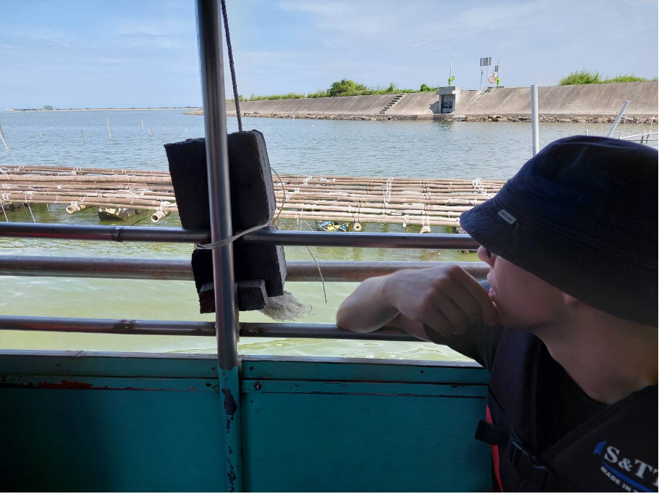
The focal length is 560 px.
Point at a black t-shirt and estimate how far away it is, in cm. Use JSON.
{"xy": [558, 385], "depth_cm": 106.8}
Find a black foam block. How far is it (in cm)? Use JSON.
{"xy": [243, 214], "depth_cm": 133.9}
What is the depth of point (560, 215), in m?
0.87
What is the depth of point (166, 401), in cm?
148.8
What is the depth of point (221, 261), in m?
1.30
